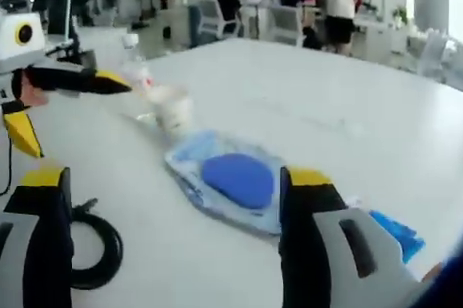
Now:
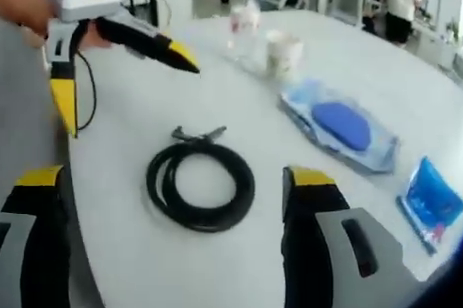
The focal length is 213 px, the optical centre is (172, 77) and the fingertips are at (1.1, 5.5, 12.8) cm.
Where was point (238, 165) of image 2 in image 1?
[107, 233]
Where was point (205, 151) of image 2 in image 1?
[80, 219]
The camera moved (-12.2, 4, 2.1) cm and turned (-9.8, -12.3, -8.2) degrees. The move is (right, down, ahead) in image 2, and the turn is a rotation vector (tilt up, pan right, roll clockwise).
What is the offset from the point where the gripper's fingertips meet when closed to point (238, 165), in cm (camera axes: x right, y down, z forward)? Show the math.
Same point in image 1: (107, 233)
Lens distortion: too large to triangulate
Depth by eye ≈ 20.3 cm
Right of the camera ≈ 6.9 cm
Down from the camera ≈ 9.3 cm
From the fingertips = (right, down, depth) − fingertips = (6.9, 9.3, 20.3) − (1.1, 5.5, 12.8) = (5.8, 3.8, 7.5) cm
Between the fingers? no
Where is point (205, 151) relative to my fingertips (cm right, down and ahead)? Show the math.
Same point in image 1: (80, 219)
Lens distortion: too large to triangulate
Depth by eye ≈ 22.5 cm
Right of the camera ≈ 3.7 cm
Down from the camera ≈ 8.2 cm
From the fingertips = (right, down, depth) − fingertips = (3.7, 8.2, 22.5) − (1.1, 5.5, 12.8) = (2.6, 2.7, 9.7) cm
Between the fingers? no
